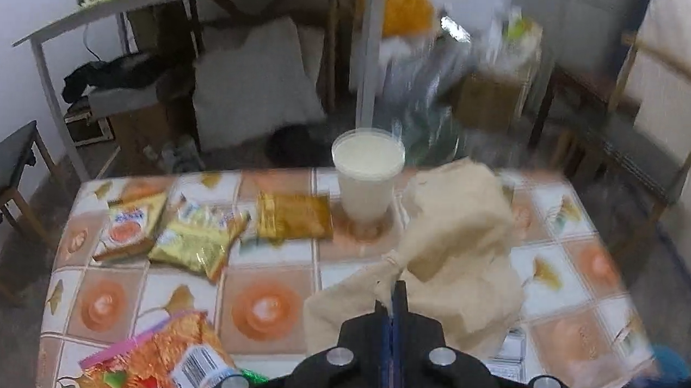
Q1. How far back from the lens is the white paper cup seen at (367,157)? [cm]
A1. about 33.9 centimeters

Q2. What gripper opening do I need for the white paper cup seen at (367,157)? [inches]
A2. about 2.6 inches

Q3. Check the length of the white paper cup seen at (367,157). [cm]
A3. about 10.3 centimeters

